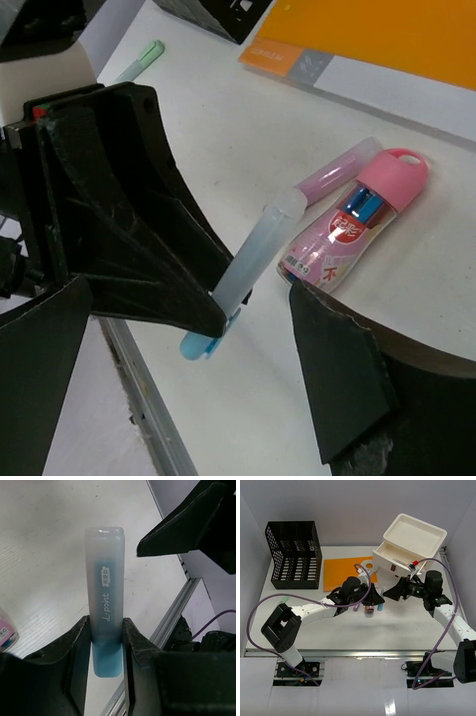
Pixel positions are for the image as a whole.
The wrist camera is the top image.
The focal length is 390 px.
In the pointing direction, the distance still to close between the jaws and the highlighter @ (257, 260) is 2.4 cm.
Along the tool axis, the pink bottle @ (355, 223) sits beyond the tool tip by 11.1 cm.
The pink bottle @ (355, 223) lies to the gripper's right.
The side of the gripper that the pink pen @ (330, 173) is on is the right.
